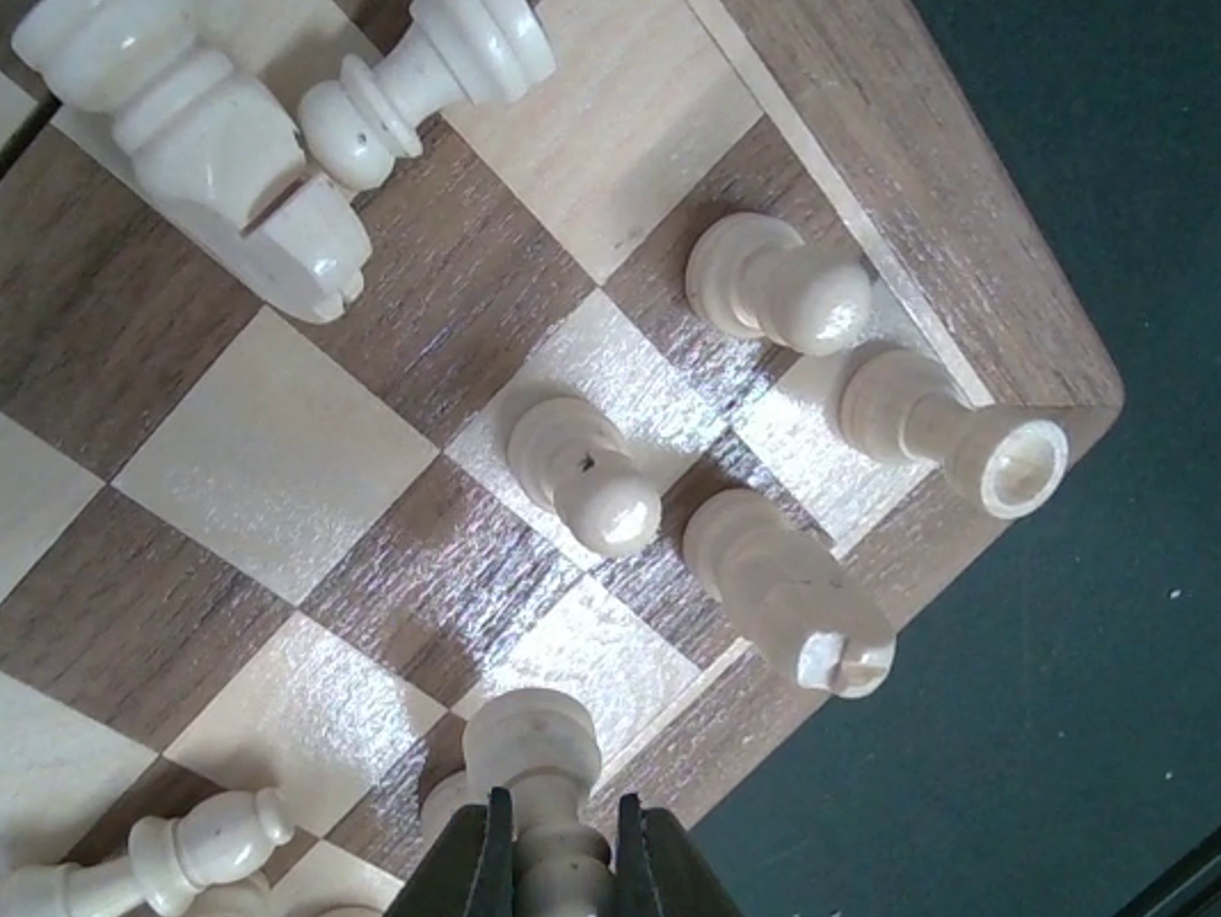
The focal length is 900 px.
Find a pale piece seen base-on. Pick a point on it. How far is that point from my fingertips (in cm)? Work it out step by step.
Where the fingertips would meet: pixel (569, 850), depth ≈ 9.6 cm
Pale piece seen base-on: pixel (776, 579), depth ≈ 11.6 cm
Ahead = object depth − fingertip depth = 11.6 − 9.6 = 2.0 cm
Right of the fingertips ≈ 2.7 cm
Down from the fingertips ≈ -2.8 cm
Total distance = √(ahead² + right² + down²) = √(2.0² + 2.7² + (-2.8)²) = 4.4 cm
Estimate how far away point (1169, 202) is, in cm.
16.5
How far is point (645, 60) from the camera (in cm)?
10.8
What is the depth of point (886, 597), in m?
0.155
